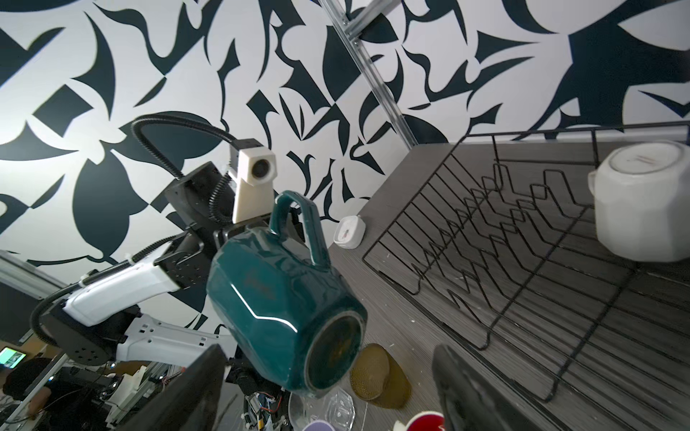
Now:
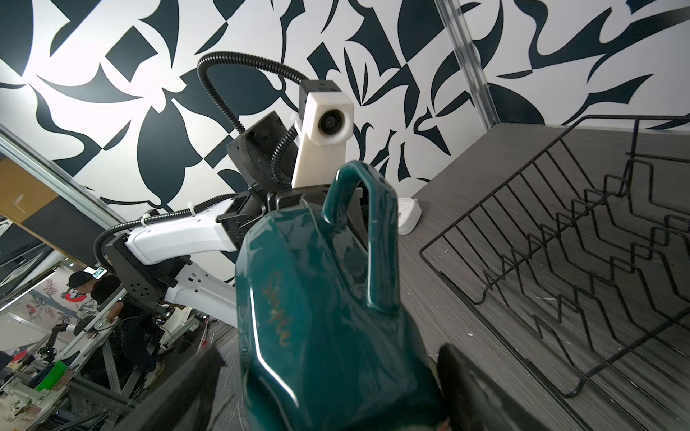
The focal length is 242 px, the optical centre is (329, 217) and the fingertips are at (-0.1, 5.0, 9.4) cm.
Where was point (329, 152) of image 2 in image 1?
[261, 190]
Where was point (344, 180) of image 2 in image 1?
[281, 204]
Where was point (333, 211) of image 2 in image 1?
[277, 226]
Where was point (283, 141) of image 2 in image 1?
[218, 187]
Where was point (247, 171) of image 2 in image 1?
[187, 214]
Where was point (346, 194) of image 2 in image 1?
[284, 213]
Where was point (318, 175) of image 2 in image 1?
[255, 209]
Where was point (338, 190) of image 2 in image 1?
[278, 211]
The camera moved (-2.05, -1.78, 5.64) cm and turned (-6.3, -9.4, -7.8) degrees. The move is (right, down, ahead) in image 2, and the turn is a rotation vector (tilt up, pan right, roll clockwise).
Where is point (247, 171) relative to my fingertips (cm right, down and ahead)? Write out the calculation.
Match in image 1: (187, 214)
Lens distortion: small
Without the rotation = (187, 214) rotated by (6.3, 9.4, 7.8) degrees = (238, 173)
Disparity in x = 238 - 247 = -9 px, too small to triangulate
Estimated depth ≈ 26.0 cm
Right of the camera ≈ -8.8 cm
Down from the camera ≈ -4.7 cm
Offset = (right, down, depth) - fingertips = (-8.8, -4.7, 26.0) - (-0.1, 5.0, 9.4) = (-8.7, -9.7, 16.6) cm
Is that point where the fingertips would close? no
